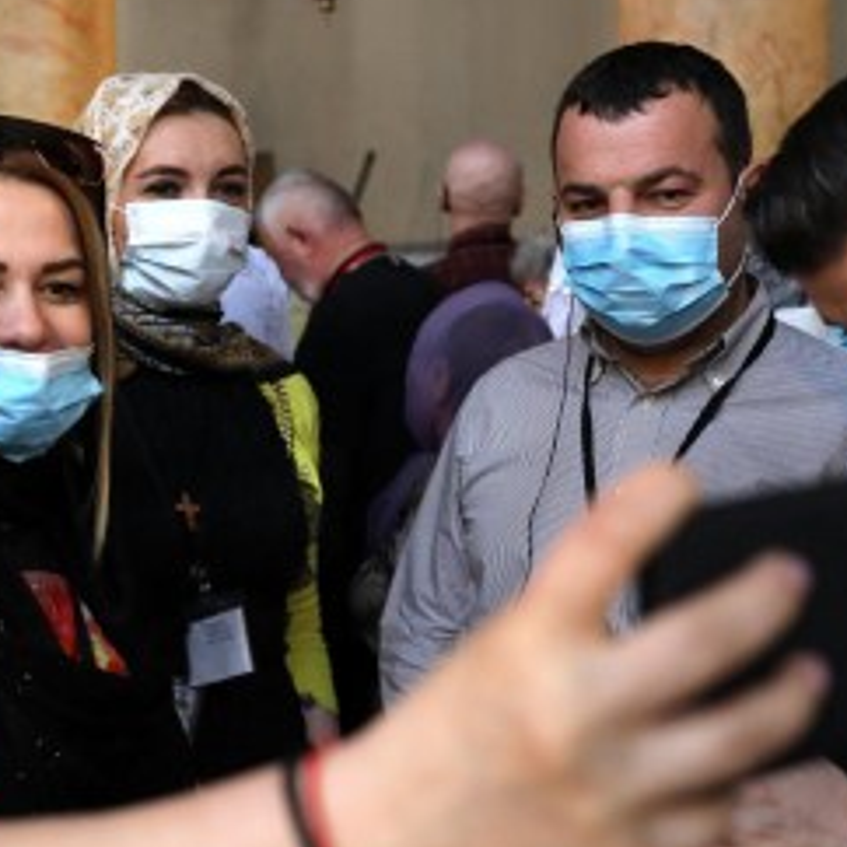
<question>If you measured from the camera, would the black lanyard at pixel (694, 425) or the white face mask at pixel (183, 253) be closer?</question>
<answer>The black lanyard sits closer.</answer>
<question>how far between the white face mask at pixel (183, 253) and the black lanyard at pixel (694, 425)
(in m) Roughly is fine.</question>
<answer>The distance is about 0.5 m.</answer>
